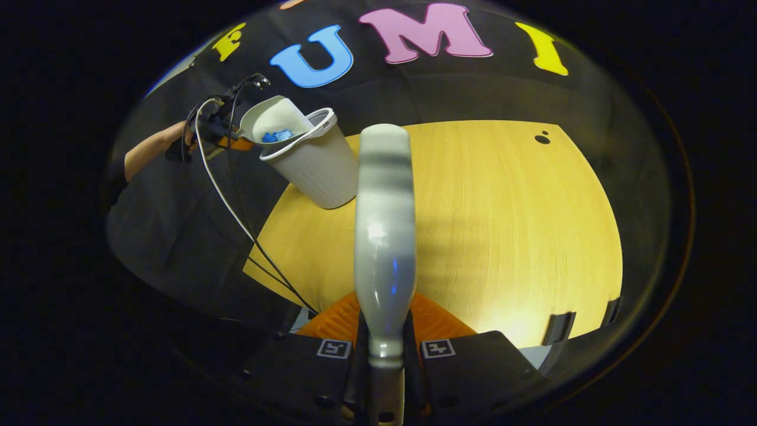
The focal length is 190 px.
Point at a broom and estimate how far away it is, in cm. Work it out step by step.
Pixel: (383, 237)
Edge pixels: (353, 274), (416, 274)
Apparent size = 416 - 353 = 63 px
Physical size: about 3.3 cm
Depth = focal length * physical size / apparent size = 190 * 3.3 / 63 = 10.0 cm
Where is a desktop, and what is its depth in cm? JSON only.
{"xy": [502, 224], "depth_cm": 31.3}
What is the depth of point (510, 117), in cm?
43.2
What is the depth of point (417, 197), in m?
0.436
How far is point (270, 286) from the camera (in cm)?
47.4
